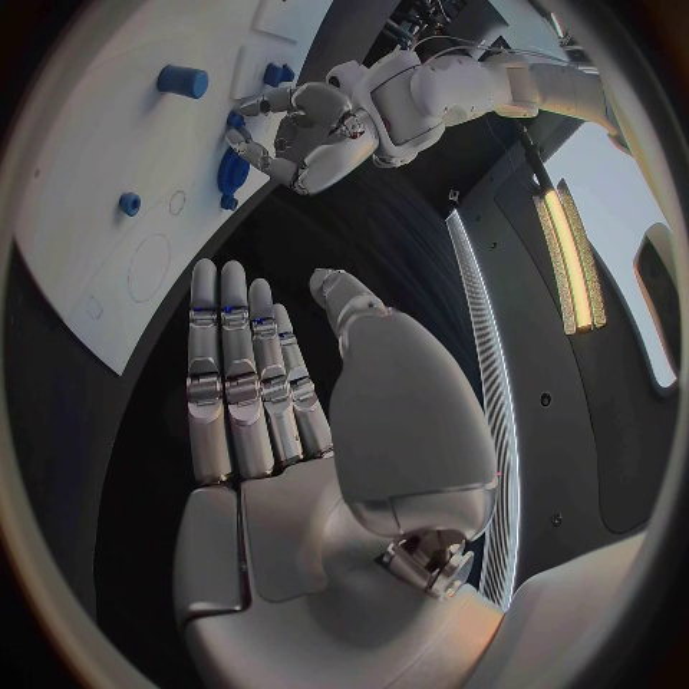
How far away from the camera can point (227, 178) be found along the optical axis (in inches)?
7.60

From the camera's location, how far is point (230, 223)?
0.322m

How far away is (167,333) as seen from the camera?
22.9 centimetres

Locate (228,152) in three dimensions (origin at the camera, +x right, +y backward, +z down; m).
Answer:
(-0.140, -0.174, -0.194)

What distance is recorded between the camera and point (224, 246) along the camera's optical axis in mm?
335

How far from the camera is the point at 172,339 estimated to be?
239 mm

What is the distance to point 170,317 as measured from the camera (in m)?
0.230

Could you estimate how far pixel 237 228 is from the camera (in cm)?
36.2

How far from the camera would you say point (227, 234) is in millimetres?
331

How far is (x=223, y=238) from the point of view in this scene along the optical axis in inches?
12.59
